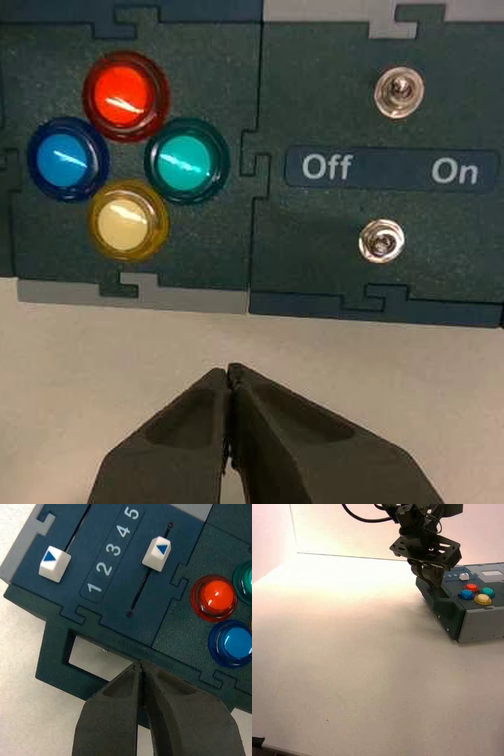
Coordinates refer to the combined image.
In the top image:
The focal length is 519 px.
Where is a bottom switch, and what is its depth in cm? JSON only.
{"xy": [380, 241], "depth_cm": 19.7}
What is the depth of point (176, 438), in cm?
9.0
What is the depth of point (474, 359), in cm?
29.4
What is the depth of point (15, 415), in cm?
34.4
